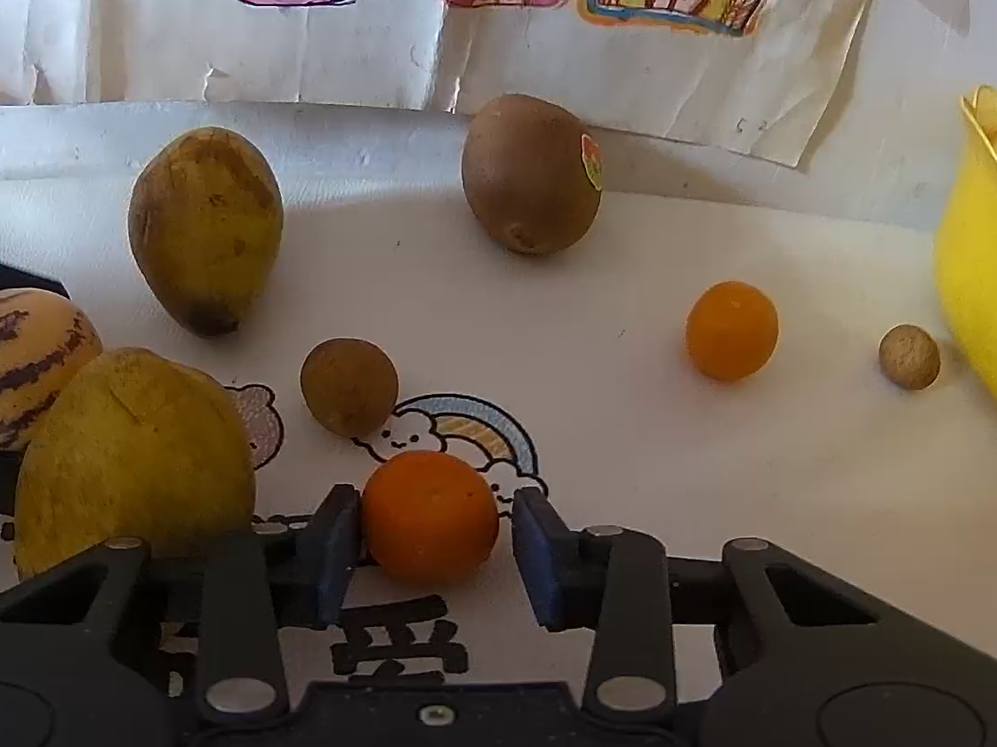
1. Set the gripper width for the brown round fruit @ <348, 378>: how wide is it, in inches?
1.1 inches wide.
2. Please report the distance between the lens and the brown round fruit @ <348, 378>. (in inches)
Its depth is about 7.1 inches.
